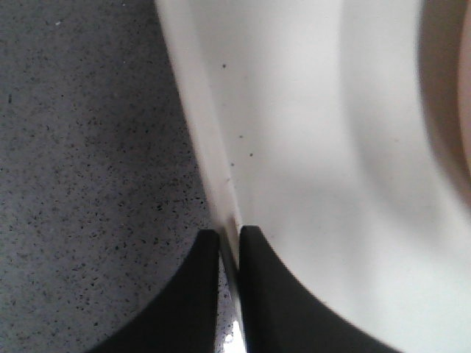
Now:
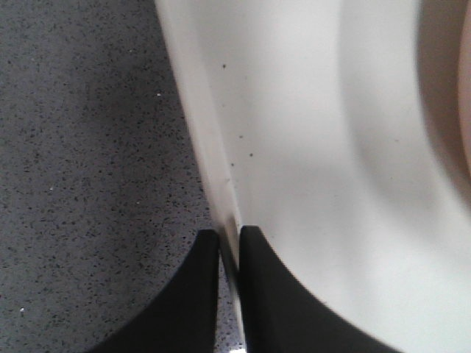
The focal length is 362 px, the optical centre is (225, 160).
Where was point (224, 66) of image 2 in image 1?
moved
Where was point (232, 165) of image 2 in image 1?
moved
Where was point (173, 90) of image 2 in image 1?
out of view
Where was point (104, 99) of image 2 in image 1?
out of view
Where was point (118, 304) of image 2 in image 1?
[102, 95]
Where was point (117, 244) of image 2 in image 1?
[103, 42]
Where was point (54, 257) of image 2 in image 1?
[42, 50]
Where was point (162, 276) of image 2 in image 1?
[146, 72]
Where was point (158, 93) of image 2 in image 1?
out of view
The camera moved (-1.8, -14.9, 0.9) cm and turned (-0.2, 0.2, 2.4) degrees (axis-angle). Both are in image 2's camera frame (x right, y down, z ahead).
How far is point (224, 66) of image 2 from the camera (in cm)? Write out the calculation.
In image 1: it moved, so can't triangulate
Depth ≈ 12.4 cm
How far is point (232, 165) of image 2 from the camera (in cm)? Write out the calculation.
In image 1: it moved, so can't triangulate
Depth ≈ 12.8 cm
